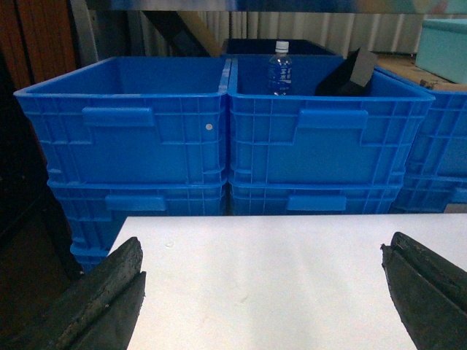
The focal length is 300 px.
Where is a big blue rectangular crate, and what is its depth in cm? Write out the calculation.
Pixel: (120, 119)
Endpoints: (30, 120), (225, 120)
Size in the image = 225 − 30 = 195 px
Physical size ≈ 30.5 cm
Distance = focal length × physical size / size in the image = 300 × 30.5 / 195 = 46.9 cm
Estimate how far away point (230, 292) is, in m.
0.390
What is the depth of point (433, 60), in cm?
63.7
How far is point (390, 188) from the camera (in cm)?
52.0
